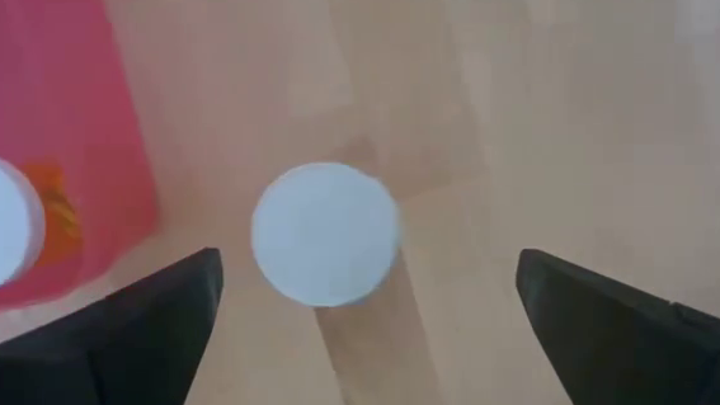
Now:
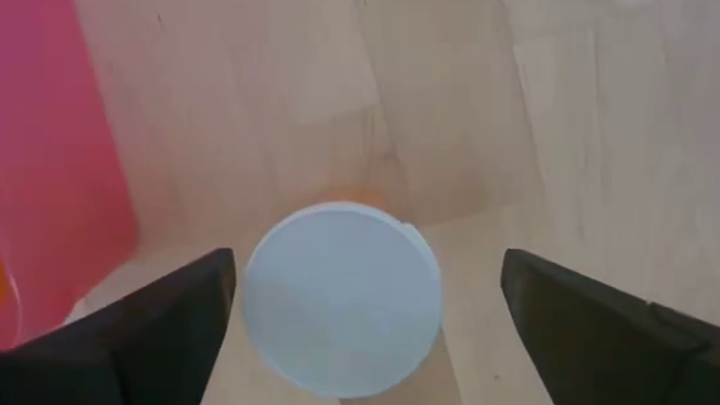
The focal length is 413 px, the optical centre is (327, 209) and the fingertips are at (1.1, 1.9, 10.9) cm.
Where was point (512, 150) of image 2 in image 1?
[459, 137]
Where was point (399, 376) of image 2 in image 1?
[365, 288]
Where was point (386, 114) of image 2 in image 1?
[360, 110]
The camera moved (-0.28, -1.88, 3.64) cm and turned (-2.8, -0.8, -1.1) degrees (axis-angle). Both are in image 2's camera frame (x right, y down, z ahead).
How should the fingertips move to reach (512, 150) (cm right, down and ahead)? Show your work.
Same point in image 1: (459, 137)
Lens distortion: small
Corrected for the turn = (459, 137) rotated by (2.8, 0.8, 1.1) degrees = (468, 118)
Parallax in x = 468 - 512 = -44 px
Pixels from centre = 468 - 327 = 141 px
Depth = (focal length · move right - pixels from centre · move ahead) / parallax = (413 · (-0.28) - 141 · 3.64) / (-44) = (-115.64 - 513.24) / (-44) = -628.88 / (-44) = 14.3 cm
Right of the camera = (x - centre x) · depth / focal length = (512 - 327) · 14.3 / 413 = 6.4 cm
Down from the camera = (y - centre y) · depth / focal length = (150 - 209) · 14.3 / 413 = -2.0 cm
From the fingertips = (right, down, depth) - fingertips = (6.4, -2.0, 14.3) - (1.1, 1.9, 10.9) = (5.3, -3.9, 3.4) cm
Between the fingers? no
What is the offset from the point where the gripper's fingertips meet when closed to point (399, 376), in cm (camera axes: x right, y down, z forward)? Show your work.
Same point in image 1: (365, 288)
Lens distortion: small
Corrected for the turn = (365, 288) rotated by (2.8, 0.8, 1.1) degrees = (369, 268)
Parallax in y = 268 - 376 = -108 px
Pixels from centre = 268 - 209 = 59 px
Depth = (focal length · move down - pixels from centre · move ahead) / parallax = (413 · (-1.88) - 59 · 3.64) / (-108) = (-776.44 - 214.76) / (-108) = -991.2 / (-108) = 9.2 cm
Right of the camera = (x - centre x) · depth / focal length = (399 - 327) · 9.2 / 413 = 1.6 cm
Down from the camera = (y - centre y) · depth / focal length = (376 - 209) · 9.2 / 413 = 3.7 cm
From the fingertips = (right, down, depth) - fingertips = (1.6, 3.7, 9.2) - (1.1, 1.9, 10.9) = (0.5, 1.8, -1.7) cm
Between the fingers? maybe
